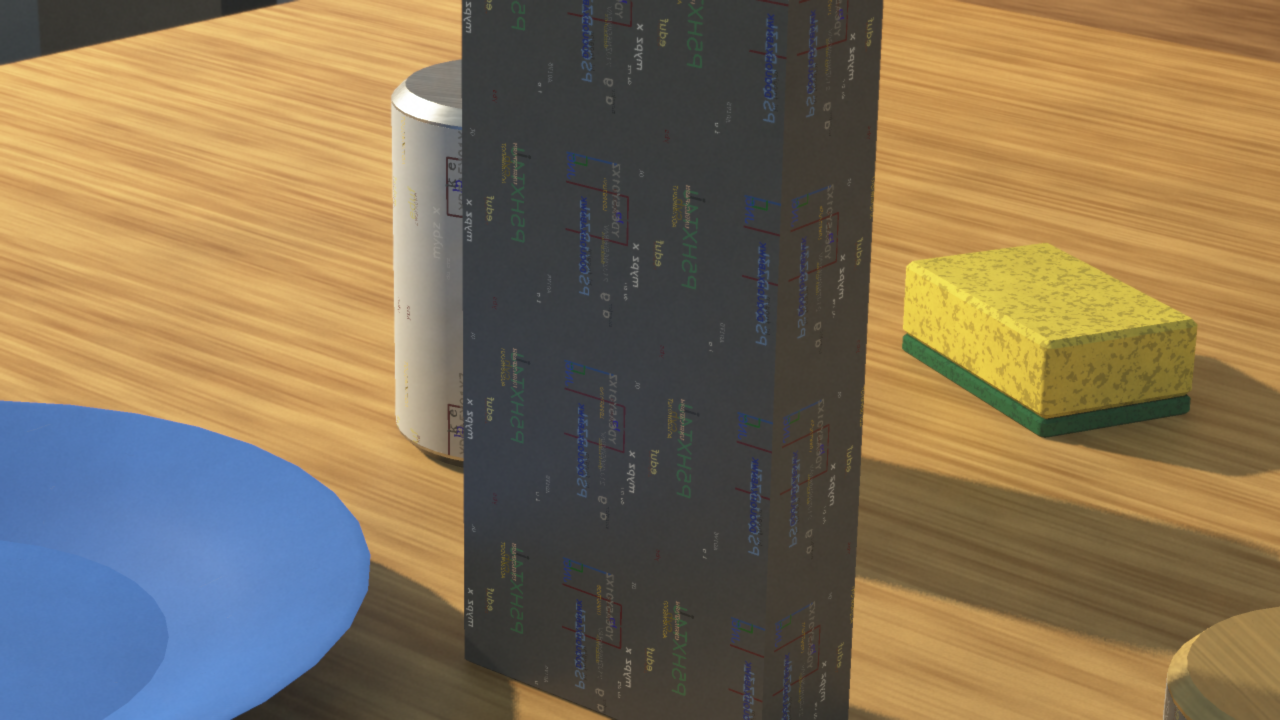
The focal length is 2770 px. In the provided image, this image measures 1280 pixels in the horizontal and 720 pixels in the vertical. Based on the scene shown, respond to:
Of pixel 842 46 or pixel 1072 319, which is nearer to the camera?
pixel 842 46

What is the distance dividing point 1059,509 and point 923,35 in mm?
578

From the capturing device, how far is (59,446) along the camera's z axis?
785 mm

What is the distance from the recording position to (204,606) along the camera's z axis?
714mm

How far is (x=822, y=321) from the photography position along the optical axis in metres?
0.62

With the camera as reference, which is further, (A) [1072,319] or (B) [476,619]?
(A) [1072,319]

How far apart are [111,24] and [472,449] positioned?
3150mm

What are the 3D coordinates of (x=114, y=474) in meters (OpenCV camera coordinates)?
(-0.147, 0.032, 0.774)

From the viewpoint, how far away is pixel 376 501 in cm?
79.8

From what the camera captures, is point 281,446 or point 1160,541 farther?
point 281,446

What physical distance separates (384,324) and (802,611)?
0.33 meters

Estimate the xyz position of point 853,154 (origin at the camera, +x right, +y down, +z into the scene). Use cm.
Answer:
(4.8, -4.6, 61.8)

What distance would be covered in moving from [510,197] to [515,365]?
0.137 ft

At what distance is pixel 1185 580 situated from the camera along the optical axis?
757 mm

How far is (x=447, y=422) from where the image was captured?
2.675 feet

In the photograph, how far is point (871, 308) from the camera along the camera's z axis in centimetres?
96.4

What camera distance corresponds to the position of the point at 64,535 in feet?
2.48
